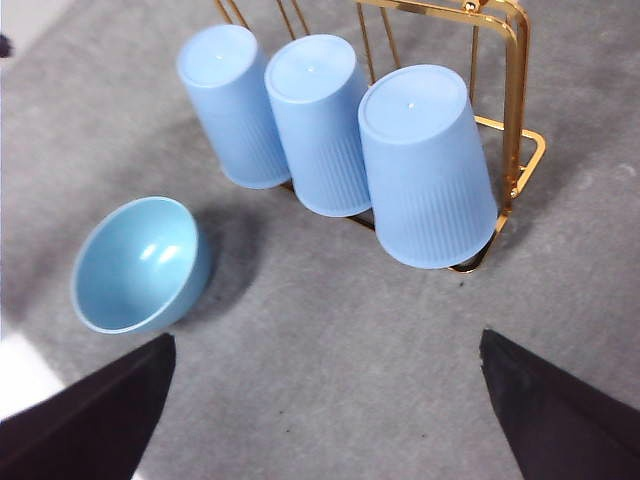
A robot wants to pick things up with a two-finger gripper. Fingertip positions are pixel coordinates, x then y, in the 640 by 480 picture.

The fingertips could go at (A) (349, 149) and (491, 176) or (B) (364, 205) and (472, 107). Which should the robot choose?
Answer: A

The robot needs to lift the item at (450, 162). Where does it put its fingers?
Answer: [[358, 145], [491, 156]]

